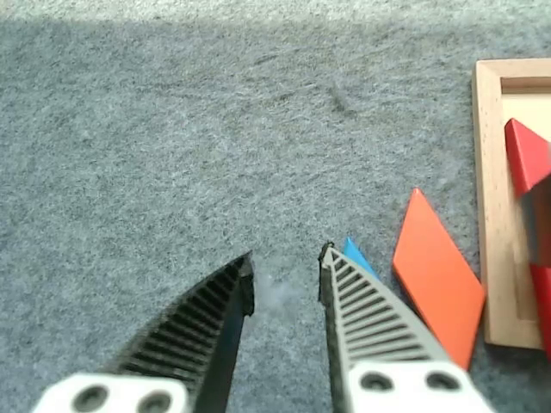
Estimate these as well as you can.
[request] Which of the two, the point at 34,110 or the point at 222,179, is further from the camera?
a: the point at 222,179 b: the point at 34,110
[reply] b
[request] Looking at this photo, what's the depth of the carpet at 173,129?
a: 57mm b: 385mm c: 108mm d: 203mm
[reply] d
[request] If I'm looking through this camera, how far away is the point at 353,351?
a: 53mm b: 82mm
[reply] b
